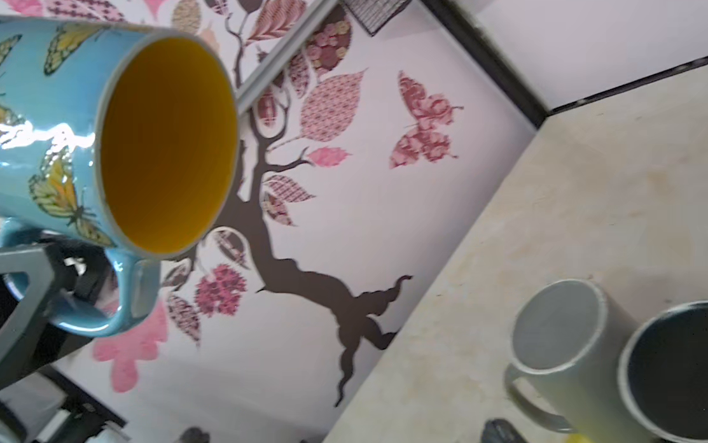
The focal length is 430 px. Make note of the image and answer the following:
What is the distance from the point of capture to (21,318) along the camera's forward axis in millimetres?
185

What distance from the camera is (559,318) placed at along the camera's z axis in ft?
0.994

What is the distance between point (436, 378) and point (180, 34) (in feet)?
1.681

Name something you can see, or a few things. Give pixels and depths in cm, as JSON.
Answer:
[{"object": "grey mug", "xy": [564, 327], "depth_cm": 29.4}]

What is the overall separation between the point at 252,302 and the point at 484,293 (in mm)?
383

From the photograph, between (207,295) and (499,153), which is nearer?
(207,295)

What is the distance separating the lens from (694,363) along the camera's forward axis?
23.2cm

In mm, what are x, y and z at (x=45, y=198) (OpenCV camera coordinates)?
(-110, -8, 149)

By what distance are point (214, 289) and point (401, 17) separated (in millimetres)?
584

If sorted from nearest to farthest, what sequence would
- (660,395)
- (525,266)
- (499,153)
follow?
(660,395)
(525,266)
(499,153)

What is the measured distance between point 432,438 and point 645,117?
0.477m

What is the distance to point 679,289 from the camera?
38.0 centimetres

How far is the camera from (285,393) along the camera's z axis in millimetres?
754

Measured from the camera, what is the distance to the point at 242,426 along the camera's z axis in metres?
0.734

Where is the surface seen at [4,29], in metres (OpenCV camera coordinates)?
(-0.133, -0.069, 0.156)

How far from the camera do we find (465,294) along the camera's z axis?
644 mm

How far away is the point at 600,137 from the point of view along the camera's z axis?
627mm
